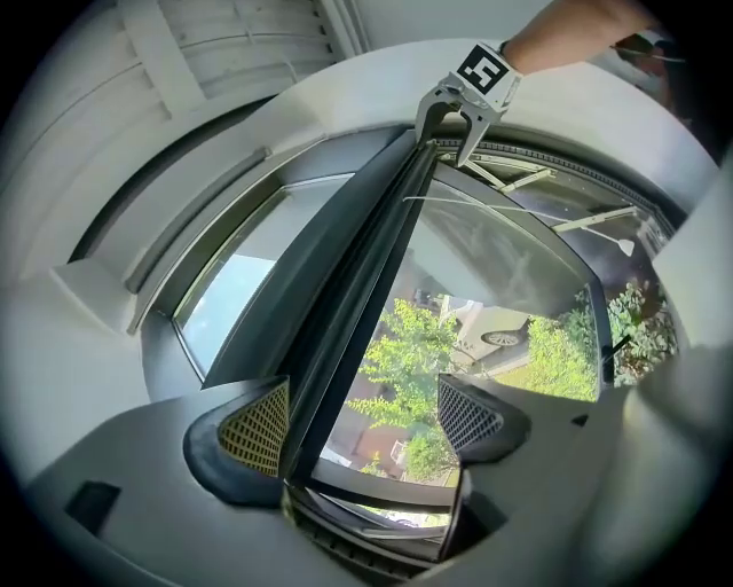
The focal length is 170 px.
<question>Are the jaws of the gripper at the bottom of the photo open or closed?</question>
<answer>Open</answer>
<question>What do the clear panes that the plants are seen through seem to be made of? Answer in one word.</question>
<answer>Glass</answer>
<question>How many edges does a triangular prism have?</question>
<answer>Nine edges</answer>
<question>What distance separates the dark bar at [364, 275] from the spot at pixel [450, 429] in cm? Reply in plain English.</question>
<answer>Roughly 14.2 cm.</answer>
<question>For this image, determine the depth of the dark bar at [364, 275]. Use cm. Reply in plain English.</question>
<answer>The dark bar at [364, 275] sits about 17.2 cm away.</answer>
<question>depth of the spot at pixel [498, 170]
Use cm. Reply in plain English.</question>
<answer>The spot at pixel [498, 170] sits about 32.5 cm away.</answer>
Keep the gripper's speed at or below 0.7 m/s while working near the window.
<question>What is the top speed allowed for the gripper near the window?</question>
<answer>The gripper may move at no more than 0.7 m/s.</answer>
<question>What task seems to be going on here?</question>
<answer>Someone seems to be using hand-held grippers to work on or handle a window.</answer>
